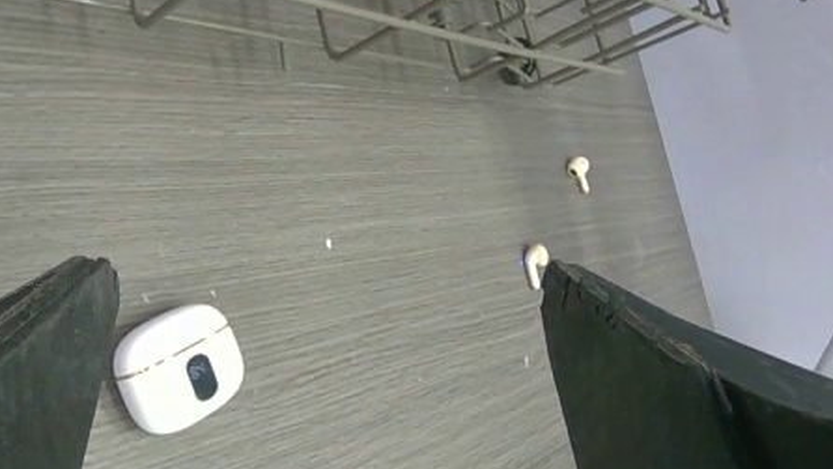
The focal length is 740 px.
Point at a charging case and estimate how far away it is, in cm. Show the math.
Pixel: (180, 365)
Opposite edges: (124, 395), (235, 340)
Size in pixels = √((235 - 124)² + (395 - 340)²) = 124 px
Actual size ≈ 5.0 cm
Distance = focal length × actual size / size in pixels = 740 × 5.0 / 124 = 29.8 cm
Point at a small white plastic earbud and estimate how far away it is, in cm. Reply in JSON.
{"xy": [578, 167], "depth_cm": 60.3}
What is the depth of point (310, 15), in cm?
43.2
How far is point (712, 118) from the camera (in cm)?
76.9
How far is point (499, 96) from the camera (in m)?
0.559
